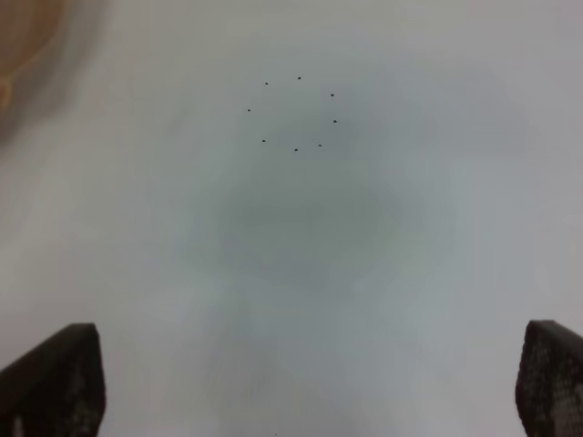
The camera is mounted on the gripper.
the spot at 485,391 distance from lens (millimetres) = 363
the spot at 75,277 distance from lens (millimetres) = 406
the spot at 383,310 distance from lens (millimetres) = 392
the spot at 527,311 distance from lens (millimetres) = 392
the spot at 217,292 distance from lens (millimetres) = 400
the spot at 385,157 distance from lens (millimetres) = 463
